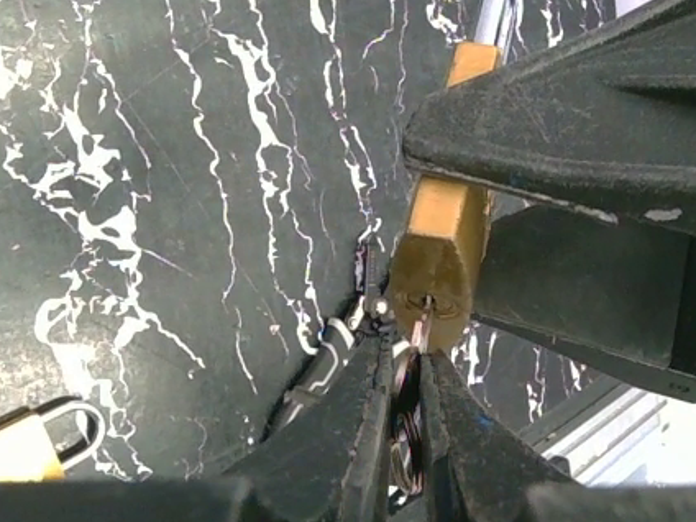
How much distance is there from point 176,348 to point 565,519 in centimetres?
36.9

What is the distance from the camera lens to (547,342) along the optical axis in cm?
17.4

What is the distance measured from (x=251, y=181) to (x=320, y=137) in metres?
0.06

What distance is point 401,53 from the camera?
1.546 feet

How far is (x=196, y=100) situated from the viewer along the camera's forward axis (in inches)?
15.07

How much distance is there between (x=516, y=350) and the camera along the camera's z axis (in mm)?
576

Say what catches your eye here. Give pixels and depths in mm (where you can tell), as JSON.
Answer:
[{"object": "large padlock", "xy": [442, 245], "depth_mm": 123}, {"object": "wire ring", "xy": [402, 434]}, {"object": "key", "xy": [416, 337], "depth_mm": 145}]

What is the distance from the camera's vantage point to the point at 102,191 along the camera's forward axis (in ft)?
1.17

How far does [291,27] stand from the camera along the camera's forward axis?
1.365ft

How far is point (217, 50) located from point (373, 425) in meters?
0.33

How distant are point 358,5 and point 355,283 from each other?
17.4 cm

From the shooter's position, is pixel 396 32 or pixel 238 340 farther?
pixel 396 32

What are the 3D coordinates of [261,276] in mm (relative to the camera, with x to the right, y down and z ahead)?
(-48, 9, 416)

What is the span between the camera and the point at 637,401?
2.339ft

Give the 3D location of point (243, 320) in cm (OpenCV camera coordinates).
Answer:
(-5.8, 3.4, 41.0)

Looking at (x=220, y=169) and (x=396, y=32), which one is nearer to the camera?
(x=220, y=169)

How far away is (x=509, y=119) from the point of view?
12.0 centimetres

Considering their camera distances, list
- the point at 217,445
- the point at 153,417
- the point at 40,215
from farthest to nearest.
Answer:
the point at 217,445
the point at 153,417
the point at 40,215
